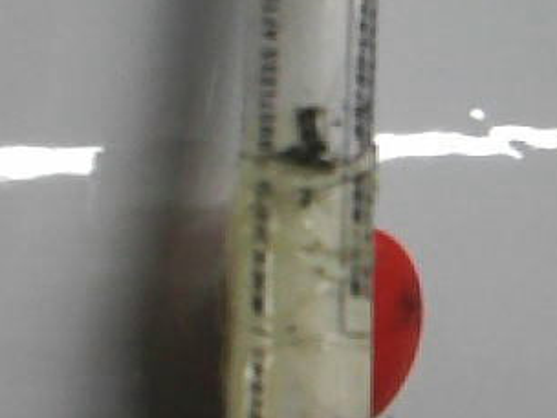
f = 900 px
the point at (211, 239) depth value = 12.5cm.
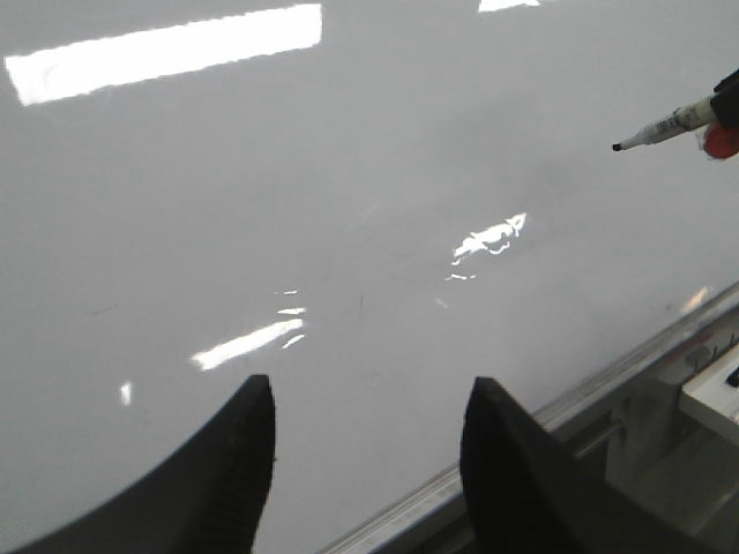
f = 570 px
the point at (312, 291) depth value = 38.4cm.
